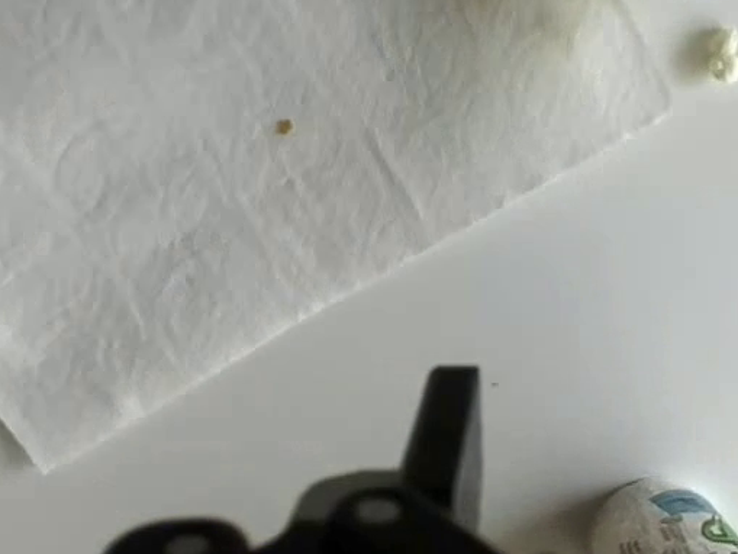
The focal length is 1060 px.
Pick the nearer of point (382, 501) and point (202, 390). point (382, 501)
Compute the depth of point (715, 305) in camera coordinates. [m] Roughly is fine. about 0.42 m
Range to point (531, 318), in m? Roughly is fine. about 0.43 m
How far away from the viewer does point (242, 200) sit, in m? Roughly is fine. about 0.41 m
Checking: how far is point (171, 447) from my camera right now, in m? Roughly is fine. about 0.44 m
